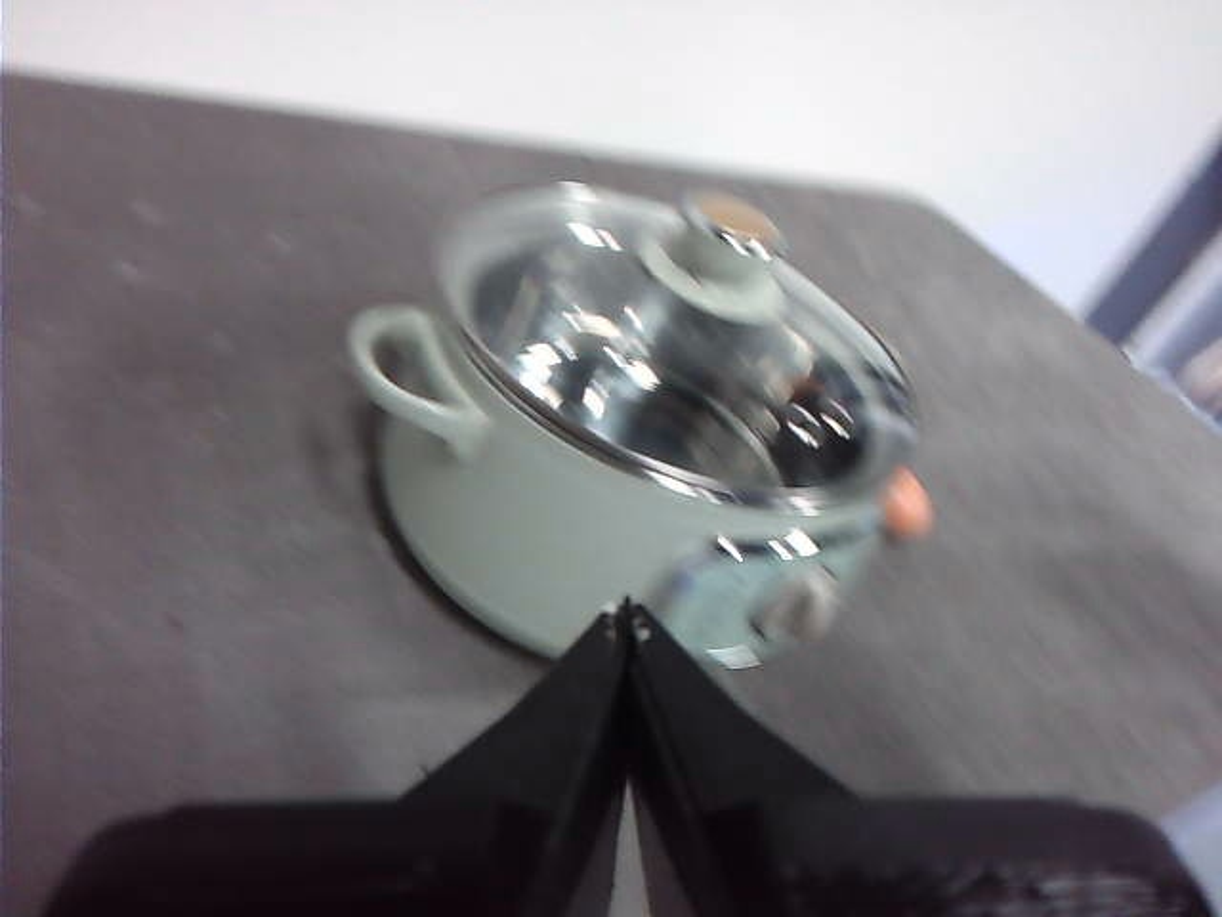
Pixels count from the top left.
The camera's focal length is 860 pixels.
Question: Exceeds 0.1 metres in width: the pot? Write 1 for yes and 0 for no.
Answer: 1

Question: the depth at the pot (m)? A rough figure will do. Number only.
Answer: 0.32

